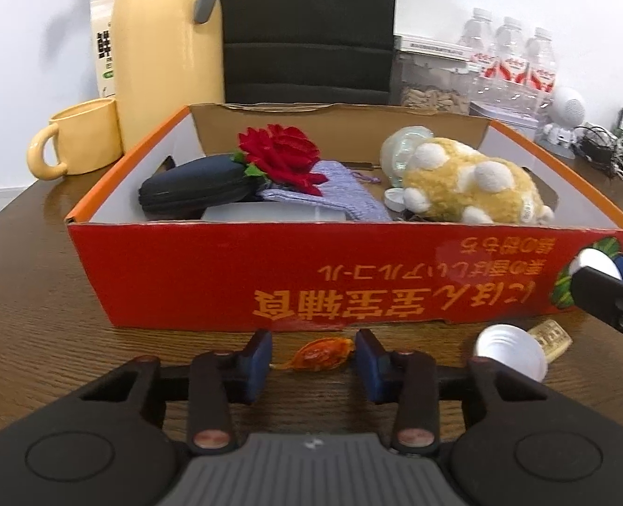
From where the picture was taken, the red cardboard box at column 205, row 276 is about 151 mm away.
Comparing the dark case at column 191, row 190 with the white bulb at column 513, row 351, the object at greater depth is the dark case.
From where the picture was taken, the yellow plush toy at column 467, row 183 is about 196 mm away.
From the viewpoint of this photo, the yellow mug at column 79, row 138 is 333 mm away.
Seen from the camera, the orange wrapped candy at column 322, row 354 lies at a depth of 155 mm.
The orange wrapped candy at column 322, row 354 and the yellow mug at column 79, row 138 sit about 380 mm from each other.
